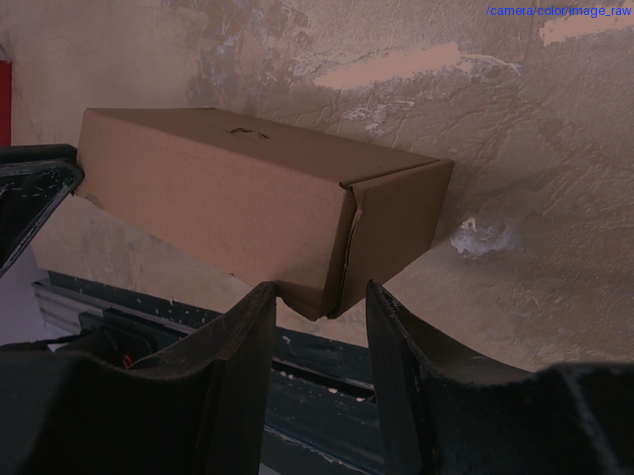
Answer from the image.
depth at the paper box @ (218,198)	161 millimeters
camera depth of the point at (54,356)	34 millimeters
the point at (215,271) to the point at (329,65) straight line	201 millimeters
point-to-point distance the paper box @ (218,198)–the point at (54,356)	131 millimeters
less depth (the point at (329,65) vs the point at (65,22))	the point at (329,65)
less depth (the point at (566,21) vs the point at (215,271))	the point at (566,21)
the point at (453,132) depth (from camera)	189 millimeters
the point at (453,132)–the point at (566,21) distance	60 millimeters
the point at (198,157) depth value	166 millimeters
